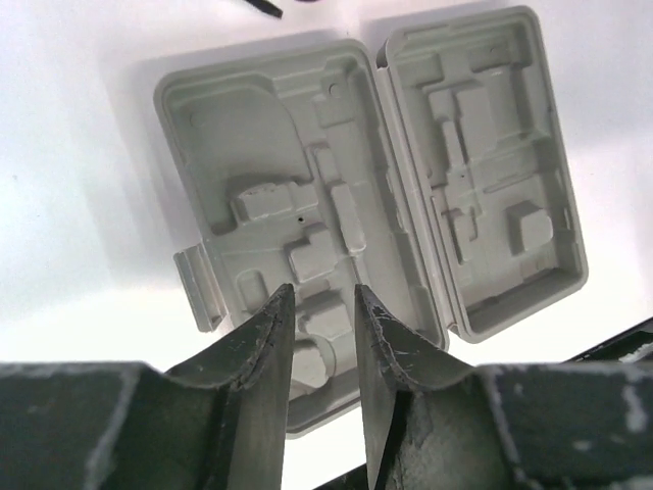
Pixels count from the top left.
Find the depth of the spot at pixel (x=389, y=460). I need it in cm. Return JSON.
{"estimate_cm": 7.0}
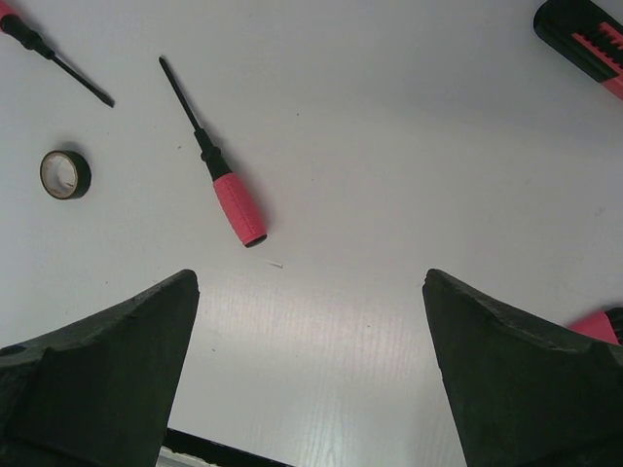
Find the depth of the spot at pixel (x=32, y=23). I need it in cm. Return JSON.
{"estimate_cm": 31.3}
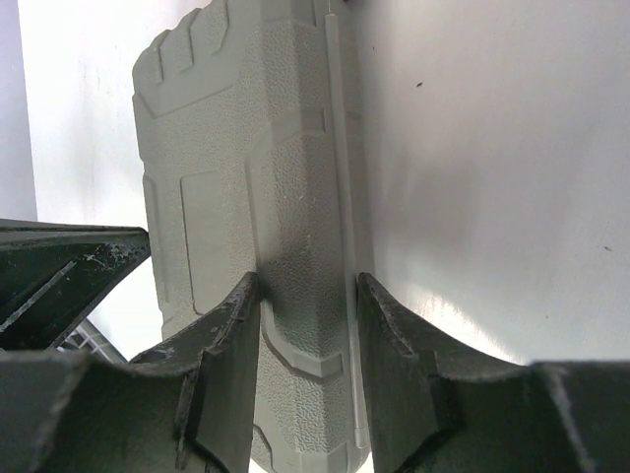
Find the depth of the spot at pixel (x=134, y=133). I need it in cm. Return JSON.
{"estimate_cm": 26.3}
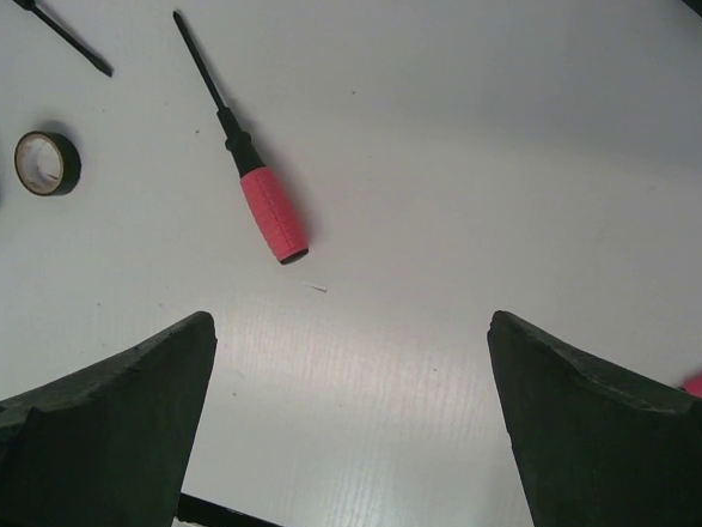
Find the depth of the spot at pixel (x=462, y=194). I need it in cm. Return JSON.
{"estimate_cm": 25.3}
